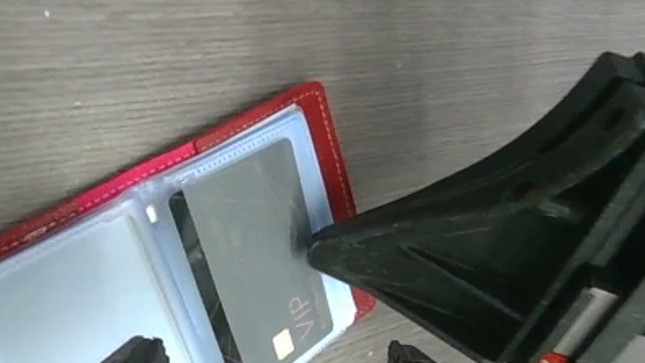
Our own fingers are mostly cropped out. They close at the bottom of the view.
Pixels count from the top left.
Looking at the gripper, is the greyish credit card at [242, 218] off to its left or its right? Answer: Left, no doubt.
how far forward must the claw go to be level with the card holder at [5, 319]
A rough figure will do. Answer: Roughly 1 inch.
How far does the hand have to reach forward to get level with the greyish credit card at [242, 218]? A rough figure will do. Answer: 3 inches or so.
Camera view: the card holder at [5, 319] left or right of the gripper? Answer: For the card holder at [5, 319], it's left.
